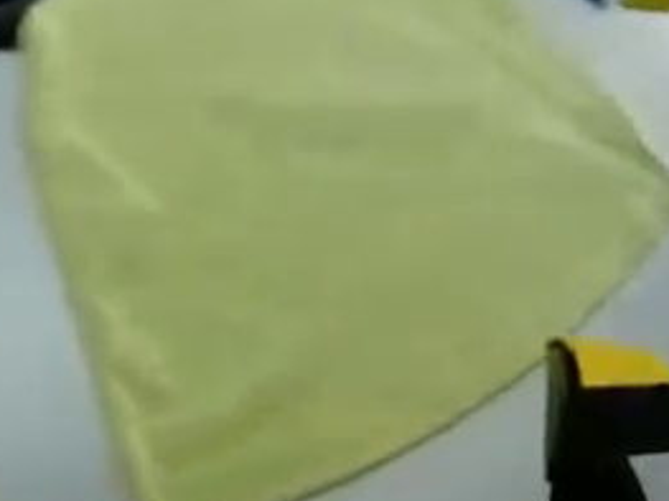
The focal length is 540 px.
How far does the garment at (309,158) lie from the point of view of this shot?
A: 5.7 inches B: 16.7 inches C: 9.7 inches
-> C
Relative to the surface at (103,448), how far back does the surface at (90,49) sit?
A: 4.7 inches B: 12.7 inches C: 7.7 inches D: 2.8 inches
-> D
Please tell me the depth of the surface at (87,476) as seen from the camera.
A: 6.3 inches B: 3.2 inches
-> A
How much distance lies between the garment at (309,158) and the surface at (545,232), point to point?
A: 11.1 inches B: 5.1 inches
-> B
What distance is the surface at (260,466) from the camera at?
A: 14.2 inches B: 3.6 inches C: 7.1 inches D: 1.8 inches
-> C
